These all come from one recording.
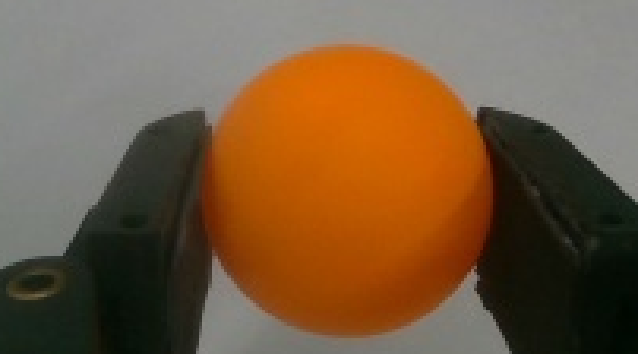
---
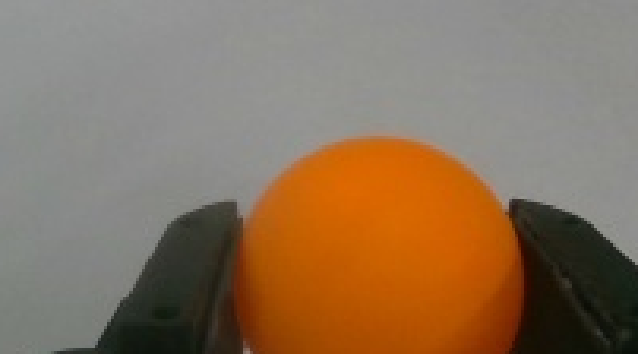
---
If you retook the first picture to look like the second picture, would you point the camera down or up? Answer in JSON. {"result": "up"}
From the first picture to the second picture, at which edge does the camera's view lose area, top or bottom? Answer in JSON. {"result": "bottom"}
